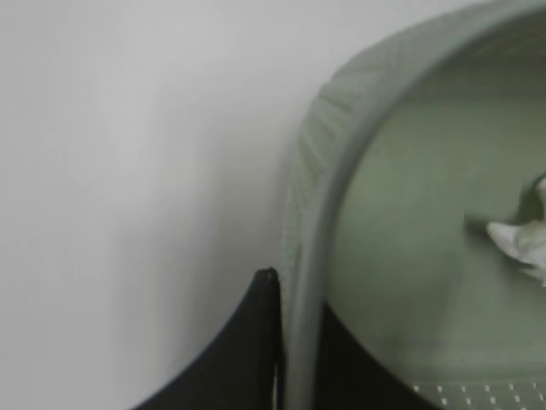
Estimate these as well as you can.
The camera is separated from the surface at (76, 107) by 21.3 centimetres.
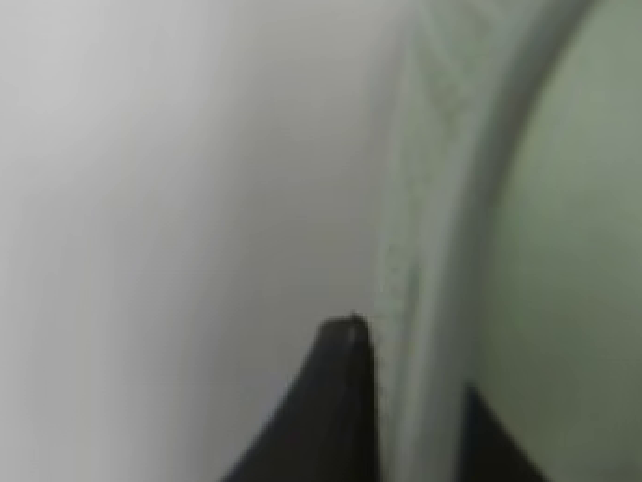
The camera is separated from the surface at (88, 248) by 22.6 centimetres.
